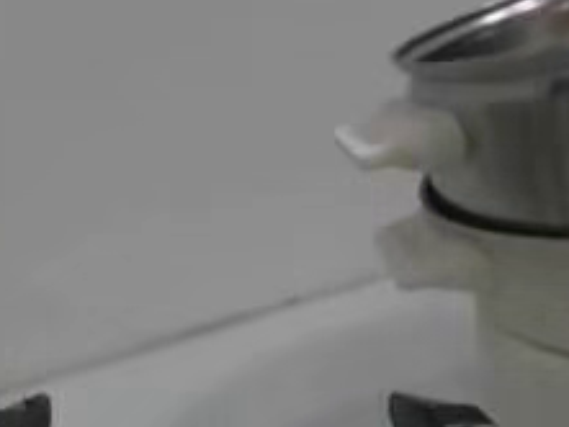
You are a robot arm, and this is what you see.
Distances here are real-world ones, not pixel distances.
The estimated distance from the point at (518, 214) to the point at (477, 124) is 4.0 centimeters.
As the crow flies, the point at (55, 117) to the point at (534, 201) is 47.8 centimeters.
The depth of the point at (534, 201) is 34.4 centimeters.
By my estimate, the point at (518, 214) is 35.5 centimeters from the camera.
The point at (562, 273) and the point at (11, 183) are 51.3 centimeters apart.
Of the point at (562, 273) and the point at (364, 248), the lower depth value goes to the point at (562, 273).
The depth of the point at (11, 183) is 72.1 centimeters.
